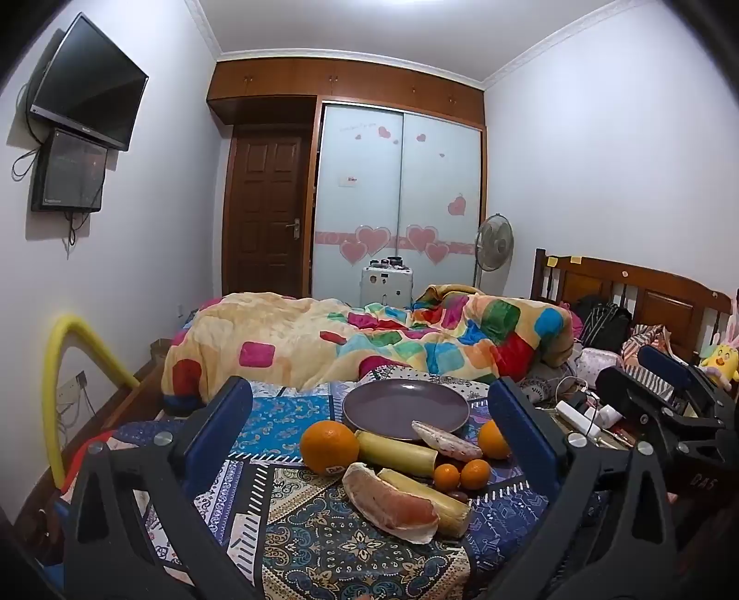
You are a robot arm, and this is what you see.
> Looking at this photo, what's the depth of the spot at (452,315), in m?
about 1.08 m
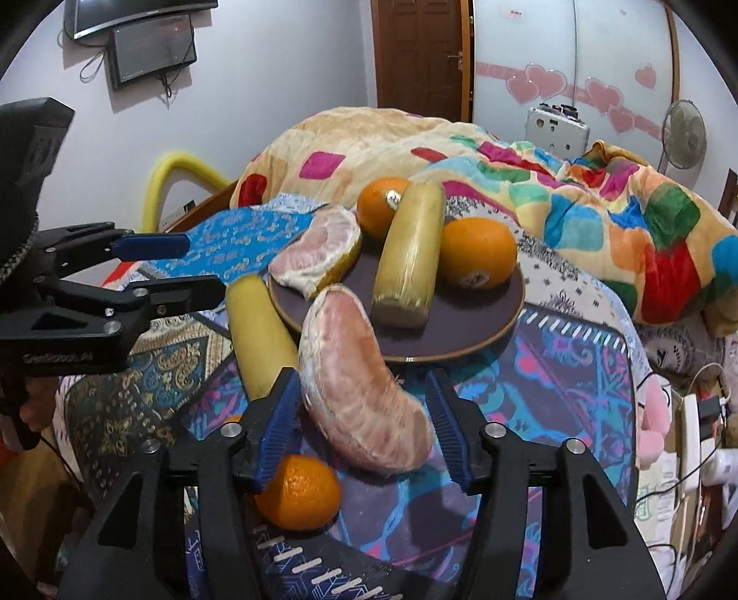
> Looking at this photo, what's the depth of the spot at (193,170), in m?
about 1.05 m
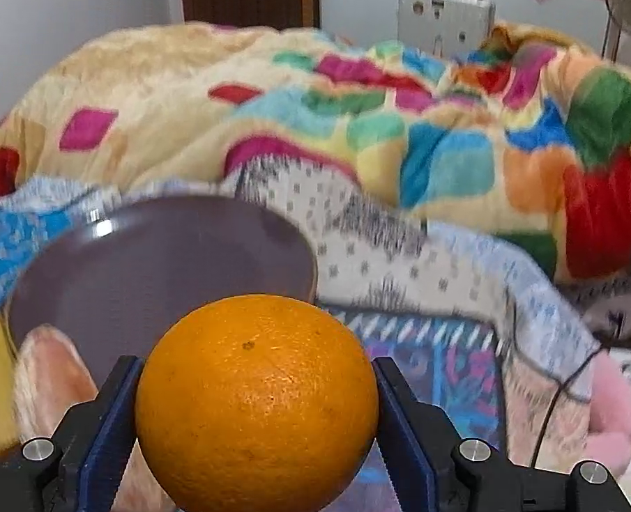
> Looking at this photo, what's the depth of the spot at (501,364), in m?
about 0.22 m
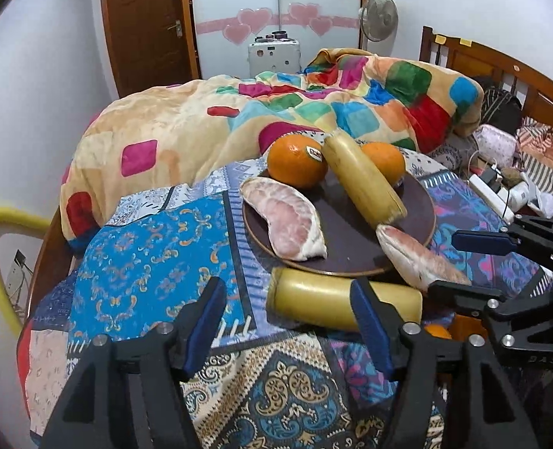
> Looking at this photo, what's the depth of the spot at (404,201), in m?
about 0.23 m
